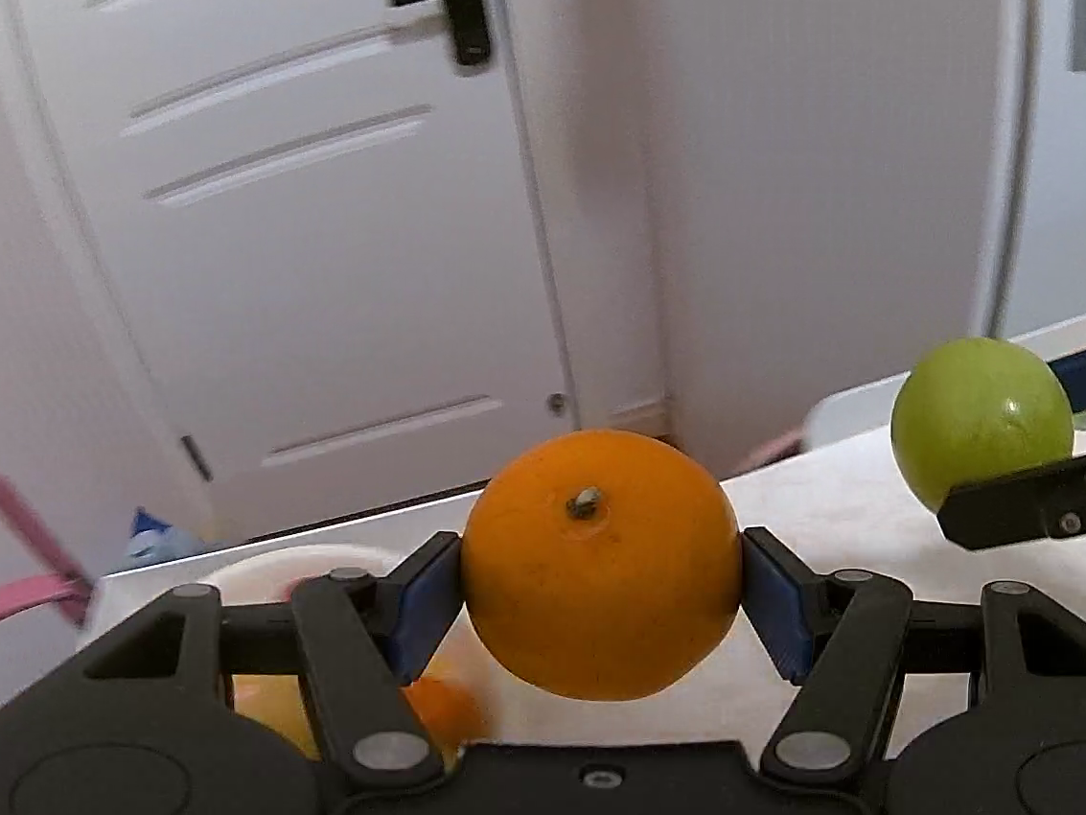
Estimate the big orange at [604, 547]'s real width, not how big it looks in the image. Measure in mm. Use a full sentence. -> The big orange at [604, 547] measures 53 mm across.
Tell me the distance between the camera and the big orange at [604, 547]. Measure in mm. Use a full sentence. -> In this image, the depth of the big orange at [604, 547] is roughly 125 mm.
